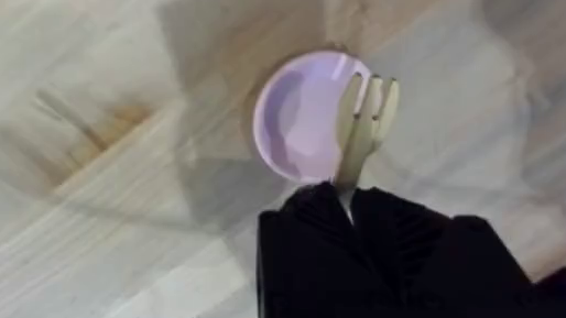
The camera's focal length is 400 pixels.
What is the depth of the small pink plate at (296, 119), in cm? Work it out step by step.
Actual size ≈ 7.8 cm
Edges: (281, 175), (327, 50)
Size in pixels = √((327 − 281)² + (175 − 50)²) = 133 px
Distance = focal length × actual size ÷ size in pixels = 400 × 7.8 ÷ 133 = 23.5 cm
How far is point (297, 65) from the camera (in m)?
0.218
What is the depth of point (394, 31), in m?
0.233
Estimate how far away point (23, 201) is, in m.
0.235
